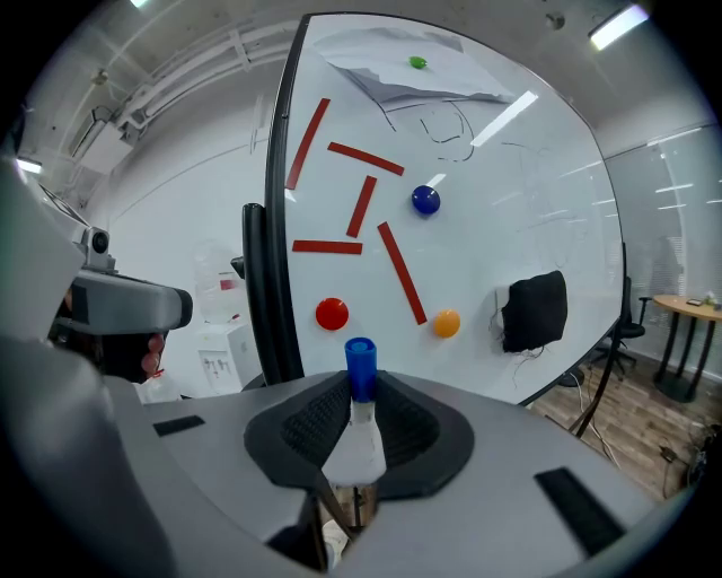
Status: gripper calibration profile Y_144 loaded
**Question:** Farther one, point 326,194 or the blue cap near 361,367?
**Answer:** point 326,194

**Question:** Please report the distance between the lens and point 322,334. Use inches. Leave out the unit.
**Answer:** 6

**Question:** How much distance separates the camera from point 426,279? Use inches. Leave out the unit.
**Answer:** 6

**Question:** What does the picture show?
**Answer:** A gripper holds a blue-tipped marker in front of a whiteboard with red strips and colourful round magnets on it.

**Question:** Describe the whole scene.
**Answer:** A fisheye view shows a gripper holding a blue-tipped, white-bodied marker near a tilted whiteboard. The board carries red strips, round coloured magnets, a black cloth-like item and a crumpled white sheet. Behind it are a water dispenser on the left, and a round wooden table and a chair on the right.

**Question:** Give me the range from the camera to point 325,340. Use inches. Leave out the unit.
**Answer:** 6

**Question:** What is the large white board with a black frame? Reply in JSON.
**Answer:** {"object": "whiteboard"}

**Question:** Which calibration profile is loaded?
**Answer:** Profile Y_144

